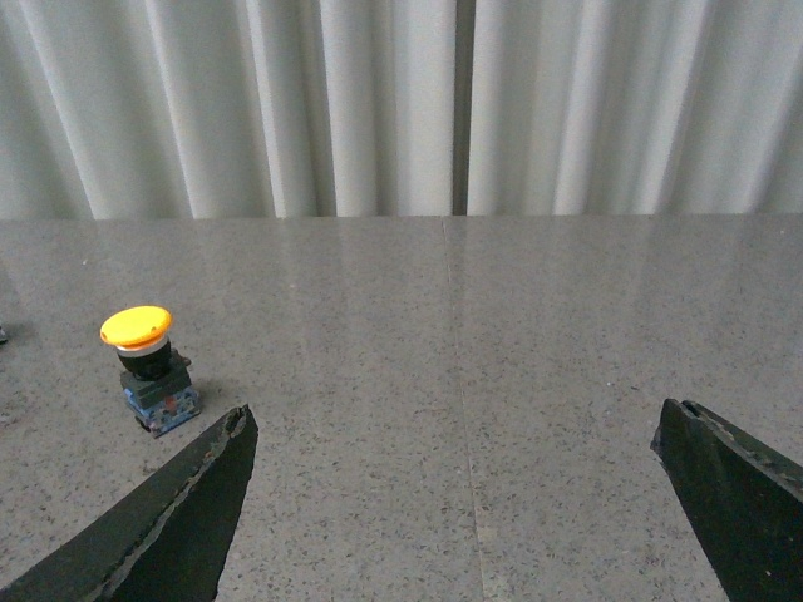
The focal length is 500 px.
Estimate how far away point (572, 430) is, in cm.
31.7
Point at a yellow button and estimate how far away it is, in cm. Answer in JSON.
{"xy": [134, 326], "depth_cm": 28.8}
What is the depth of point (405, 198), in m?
0.684
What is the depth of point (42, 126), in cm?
63.9
